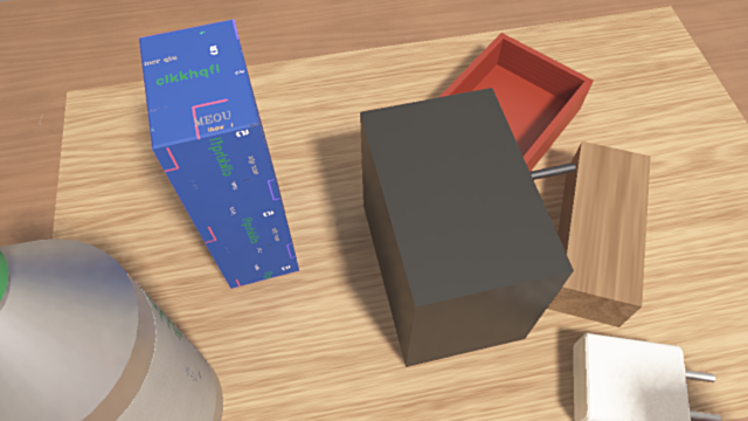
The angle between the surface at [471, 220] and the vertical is 90°.
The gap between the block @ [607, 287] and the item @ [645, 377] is 0.5 in.
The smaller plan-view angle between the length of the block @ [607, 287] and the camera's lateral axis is 74°.
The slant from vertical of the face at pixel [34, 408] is 32°.
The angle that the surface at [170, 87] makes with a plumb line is 90°.
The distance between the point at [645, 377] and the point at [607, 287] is 1.7 in.
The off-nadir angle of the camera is 30°.
